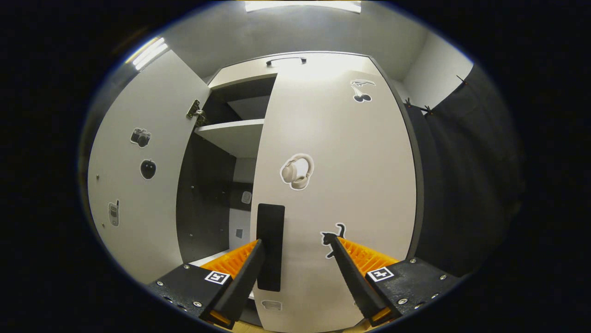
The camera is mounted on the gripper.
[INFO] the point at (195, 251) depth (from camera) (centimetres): 30.9
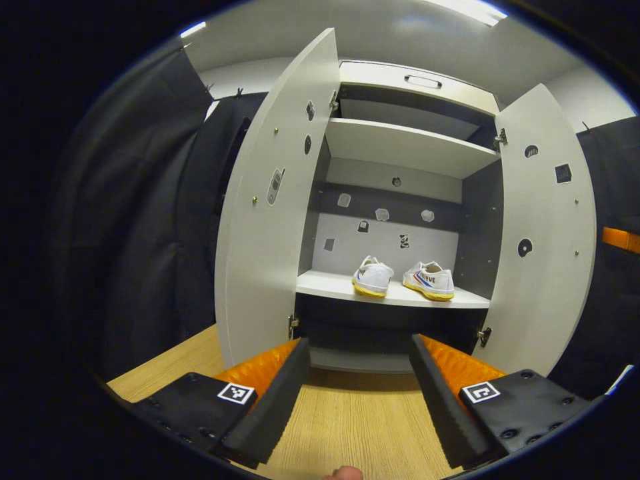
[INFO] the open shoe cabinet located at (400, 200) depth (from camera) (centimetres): 67.0
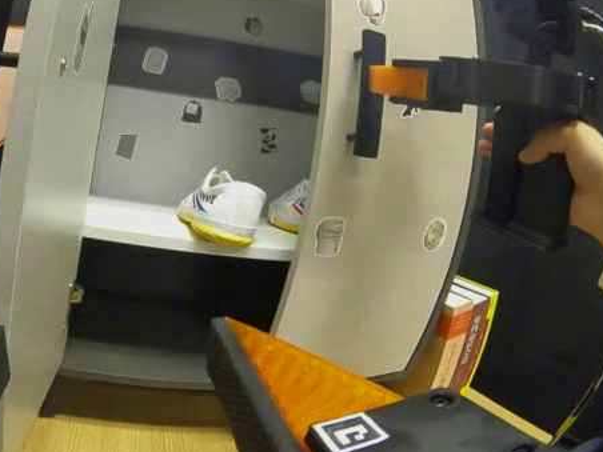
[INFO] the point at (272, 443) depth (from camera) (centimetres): 9.1
